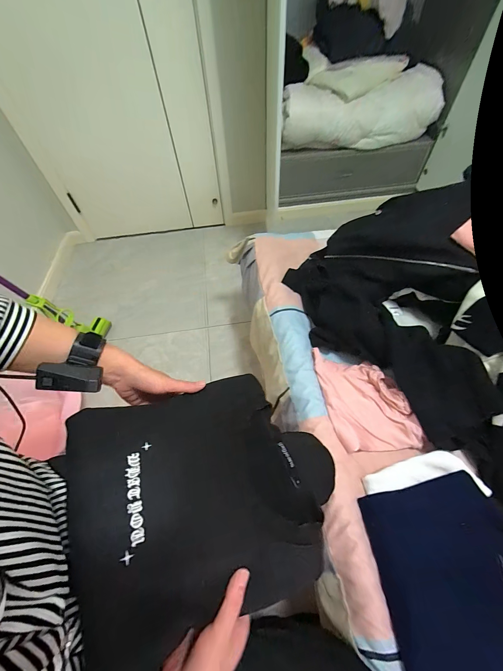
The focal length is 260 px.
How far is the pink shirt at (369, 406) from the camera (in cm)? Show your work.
Opposite edges: (313, 349), (423, 448)
Physical size ≈ 32.0 cm
Size in pixels = √((423 - 313)² + (448 - 349)²) = 148 px
Depth = focal length · physical size / size in pixels = 260 · 32.0 / 148 = 56.2 cm
